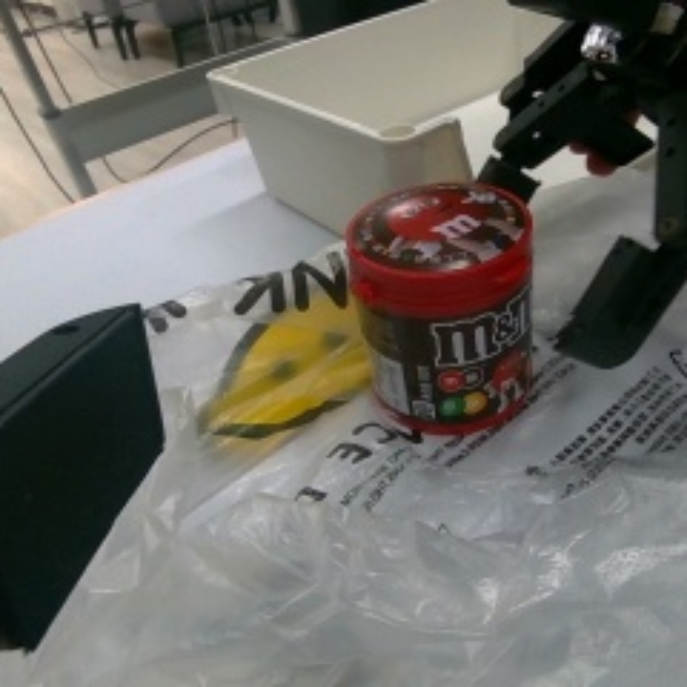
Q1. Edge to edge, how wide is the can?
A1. 58 mm

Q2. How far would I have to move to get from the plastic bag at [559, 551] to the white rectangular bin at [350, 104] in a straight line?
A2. 372 mm

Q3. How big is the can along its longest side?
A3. 91 mm

